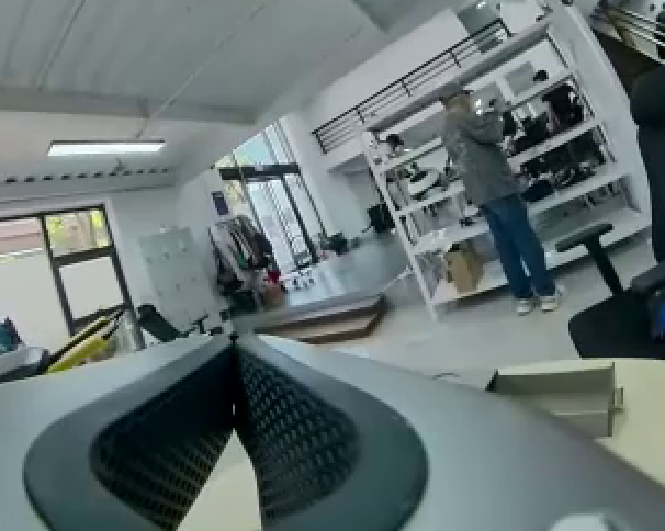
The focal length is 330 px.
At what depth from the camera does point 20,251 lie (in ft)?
9.682

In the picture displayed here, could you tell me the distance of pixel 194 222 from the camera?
197.78 inches

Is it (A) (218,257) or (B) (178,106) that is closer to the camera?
(B) (178,106)

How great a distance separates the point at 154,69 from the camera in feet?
6.846

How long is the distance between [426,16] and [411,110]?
1.046 m

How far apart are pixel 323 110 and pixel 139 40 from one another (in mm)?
5085

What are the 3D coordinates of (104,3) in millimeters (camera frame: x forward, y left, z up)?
(1205, 1269, 1497)

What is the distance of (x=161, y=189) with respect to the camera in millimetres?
4606

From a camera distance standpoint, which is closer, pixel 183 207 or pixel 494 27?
pixel 183 207

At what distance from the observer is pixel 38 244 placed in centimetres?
315.0

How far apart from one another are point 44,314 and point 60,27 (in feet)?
11.419

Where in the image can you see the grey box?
(562, 391)

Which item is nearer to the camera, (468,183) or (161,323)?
(468,183)

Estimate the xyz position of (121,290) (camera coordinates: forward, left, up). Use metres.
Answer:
(4.093, 2.877, -0.491)

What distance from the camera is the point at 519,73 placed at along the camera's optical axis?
22.765 ft

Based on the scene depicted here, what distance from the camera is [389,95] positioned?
8.044 m

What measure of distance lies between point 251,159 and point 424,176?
11.639 feet

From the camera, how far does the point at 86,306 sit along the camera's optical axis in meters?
3.625
